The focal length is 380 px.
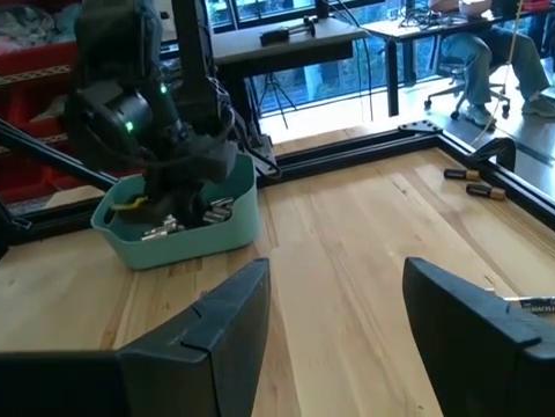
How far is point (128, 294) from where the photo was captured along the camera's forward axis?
18.08 inches

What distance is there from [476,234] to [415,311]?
1.259 ft

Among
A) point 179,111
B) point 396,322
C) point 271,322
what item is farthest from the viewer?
point 179,111

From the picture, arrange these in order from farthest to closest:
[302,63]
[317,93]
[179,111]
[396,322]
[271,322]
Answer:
[317,93] > [302,63] > [179,111] > [271,322] > [396,322]

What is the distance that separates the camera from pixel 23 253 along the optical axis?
60.0 cm

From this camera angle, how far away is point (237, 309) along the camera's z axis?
2.86 inches

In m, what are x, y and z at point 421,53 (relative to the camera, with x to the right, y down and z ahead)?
(1.306, -1.398, 3.284)

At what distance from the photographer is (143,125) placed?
39.1 centimetres

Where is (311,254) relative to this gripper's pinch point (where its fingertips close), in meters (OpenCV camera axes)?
(0.023, 0.037, 0.346)

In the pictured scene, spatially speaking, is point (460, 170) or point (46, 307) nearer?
point (46, 307)

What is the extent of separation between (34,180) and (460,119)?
9.802 feet

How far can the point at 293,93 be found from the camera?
3.459 m

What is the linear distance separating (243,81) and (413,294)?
38.33 inches

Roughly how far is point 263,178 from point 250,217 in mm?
162

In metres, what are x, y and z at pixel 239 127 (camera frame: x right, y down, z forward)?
(-0.058, -0.128, 0.602)

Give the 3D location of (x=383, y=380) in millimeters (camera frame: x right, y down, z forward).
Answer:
(86, 139, 297)

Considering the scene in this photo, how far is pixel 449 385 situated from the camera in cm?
7.7

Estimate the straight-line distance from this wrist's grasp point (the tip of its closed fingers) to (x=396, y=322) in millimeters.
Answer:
267

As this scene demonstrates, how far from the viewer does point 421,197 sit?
51.1cm

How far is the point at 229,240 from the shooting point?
0.477m

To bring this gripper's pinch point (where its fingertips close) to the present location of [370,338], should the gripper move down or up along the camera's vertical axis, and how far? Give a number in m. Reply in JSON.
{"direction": "down", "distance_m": 0.100}

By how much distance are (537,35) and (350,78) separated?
1538mm

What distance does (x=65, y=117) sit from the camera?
13.86 inches

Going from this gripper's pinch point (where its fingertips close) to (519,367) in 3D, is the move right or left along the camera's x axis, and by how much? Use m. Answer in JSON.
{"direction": "right", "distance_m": 0.018}

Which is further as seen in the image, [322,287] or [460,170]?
[460,170]

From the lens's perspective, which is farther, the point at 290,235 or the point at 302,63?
the point at 302,63

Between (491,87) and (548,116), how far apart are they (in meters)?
0.464
